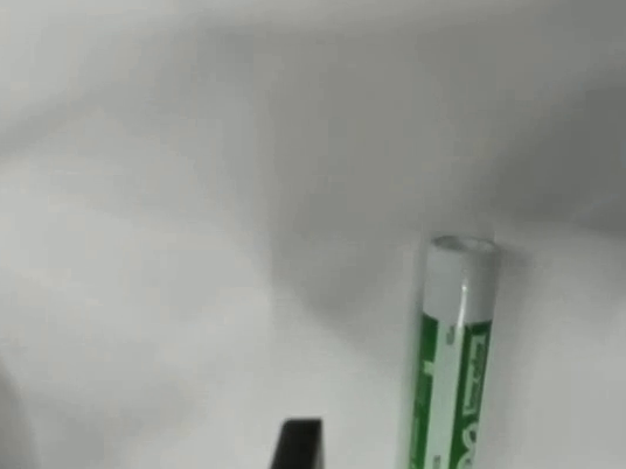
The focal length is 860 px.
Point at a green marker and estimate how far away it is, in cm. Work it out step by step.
Location: (449, 377)
Edge pixels: (412, 418), (478, 425)
Size in the image = √((478 − 412)² + (425 − 418)²) = 66 px
True size ≈ 1.7 cm
Depth = focal length × true size ÷ size in the image = 860 × 1.7 ÷ 66 = 22.2 cm
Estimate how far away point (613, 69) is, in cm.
20.1
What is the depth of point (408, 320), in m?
0.226
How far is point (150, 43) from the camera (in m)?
0.200
